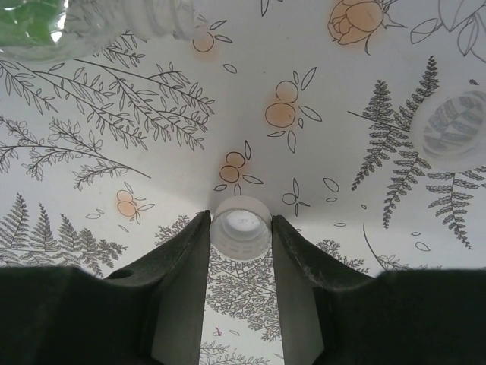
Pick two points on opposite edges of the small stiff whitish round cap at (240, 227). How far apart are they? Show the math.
Physical span ≈ 3.3 cm
Edge pixels: (240, 196), (240, 260)
Apparent span = 260 - 196 = 64 px
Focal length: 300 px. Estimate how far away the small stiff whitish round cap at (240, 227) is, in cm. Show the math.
Distance from the camera = focal length * physical span / apparent span = 300 * 3.3 / 64 = 15.5 cm
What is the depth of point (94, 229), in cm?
17.0
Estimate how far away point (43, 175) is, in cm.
15.7
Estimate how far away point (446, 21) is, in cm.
10.7
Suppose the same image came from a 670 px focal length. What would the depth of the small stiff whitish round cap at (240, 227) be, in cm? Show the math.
Distance from the camera = focal length * physical span / apparent span = 670 * 3.3 / 64 = 34.5 cm
